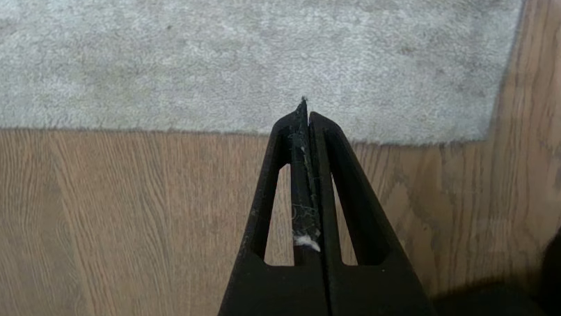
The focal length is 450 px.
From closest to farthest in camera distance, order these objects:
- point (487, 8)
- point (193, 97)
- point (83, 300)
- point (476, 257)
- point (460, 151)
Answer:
point (487, 8)
point (193, 97)
point (460, 151)
point (476, 257)
point (83, 300)

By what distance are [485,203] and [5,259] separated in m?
0.602

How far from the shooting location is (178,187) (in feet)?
1.709

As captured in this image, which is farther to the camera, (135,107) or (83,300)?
(83,300)

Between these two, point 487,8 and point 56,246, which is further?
point 56,246

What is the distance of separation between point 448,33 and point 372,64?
0.074 metres

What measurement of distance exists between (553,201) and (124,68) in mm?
497

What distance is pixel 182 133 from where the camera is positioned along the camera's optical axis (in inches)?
19.29

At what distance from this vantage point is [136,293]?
592 mm

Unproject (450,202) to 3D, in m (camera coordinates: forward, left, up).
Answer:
(0.527, -0.196, -0.051)

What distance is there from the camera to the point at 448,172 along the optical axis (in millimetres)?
511

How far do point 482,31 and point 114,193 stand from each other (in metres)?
0.429

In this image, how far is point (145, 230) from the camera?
54.8 cm

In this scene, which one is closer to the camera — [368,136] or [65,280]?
[368,136]

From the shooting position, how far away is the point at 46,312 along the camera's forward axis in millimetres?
613

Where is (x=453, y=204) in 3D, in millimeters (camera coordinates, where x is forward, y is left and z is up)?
(529, -200, -54)

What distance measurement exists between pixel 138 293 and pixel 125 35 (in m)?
0.337

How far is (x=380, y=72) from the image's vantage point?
0.439m

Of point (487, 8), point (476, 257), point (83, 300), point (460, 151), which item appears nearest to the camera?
point (487, 8)

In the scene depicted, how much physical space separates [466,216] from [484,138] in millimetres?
104

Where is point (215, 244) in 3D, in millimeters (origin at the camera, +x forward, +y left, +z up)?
(555, 80, -105)

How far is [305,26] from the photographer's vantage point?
43.2cm

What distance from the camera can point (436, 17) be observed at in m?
0.416
